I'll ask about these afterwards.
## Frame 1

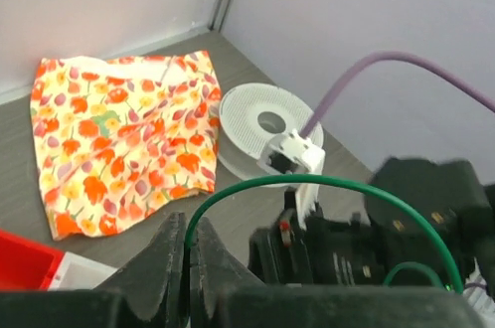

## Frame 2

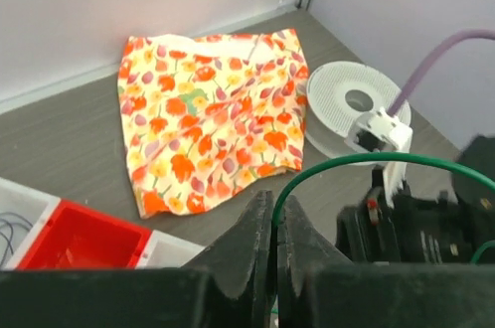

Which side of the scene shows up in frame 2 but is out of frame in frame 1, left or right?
left
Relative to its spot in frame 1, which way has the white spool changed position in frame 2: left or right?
right
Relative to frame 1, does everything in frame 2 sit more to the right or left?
right
